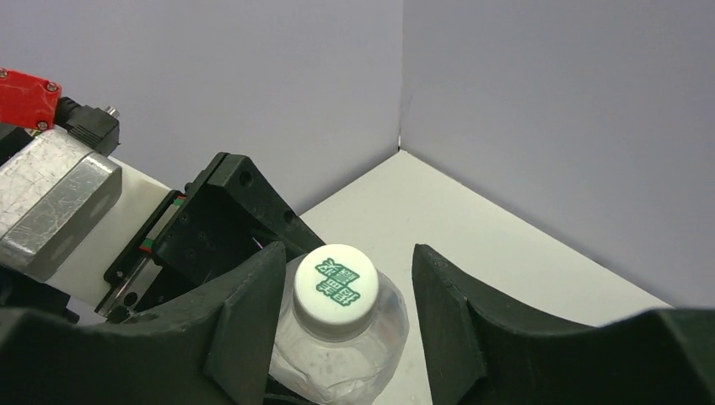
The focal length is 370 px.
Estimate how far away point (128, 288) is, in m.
0.154
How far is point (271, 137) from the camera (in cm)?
71.7
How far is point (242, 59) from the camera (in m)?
0.595
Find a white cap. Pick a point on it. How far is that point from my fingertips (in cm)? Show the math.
Where the fingertips would meet: at (347, 247), depth ≈ 14.9 cm
White cap: at (335, 274), depth ≈ 12.3 cm
Ahead = object depth - fingertip depth = 12.3 - 14.9 = -2.6 cm
Right of the fingertips ≈ -0.3 cm
Down from the fingertips ≈ 0.6 cm
Distance = √(ahead² + right² + down²) = √((-2.6)² + (-0.3)² + 0.6²) = 2.7 cm
